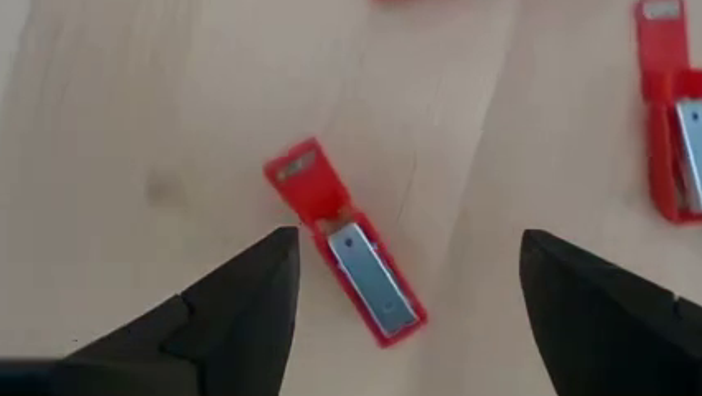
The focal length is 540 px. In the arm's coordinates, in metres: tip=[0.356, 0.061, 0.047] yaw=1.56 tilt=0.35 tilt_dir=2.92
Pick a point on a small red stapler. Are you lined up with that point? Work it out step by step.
Small red stapler: at (353, 249)
Where the gripper would land: (385, 218)
Error right in the image ~ -0.011 m
Error up in the image ~ -0.007 m
Image right, in the arm's axes = (cos(yaw), sin(yaw)) = (cos(1.56), sin(1.56)) = (0.011, 1.000)
Image up, in the arm's axes = (-sin(yaw), cos(yaw)) = (-1.000, 0.011)
Move = error right * image right + error up * image up = -0.011 * (0.011, 1.000) + (-0.007) * (-1.000, 0.011) = (0.007, -0.011) m
Goal = tip + move = (0.356, 0.061) + (0.007, -0.011) = (0.363, 0.050) m
Distance to move = sqrt(0.007**2 + (-0.011)**2) = 0.013 m
Lined up (within 0.02 m)? 0.013 < 0.02, so yes
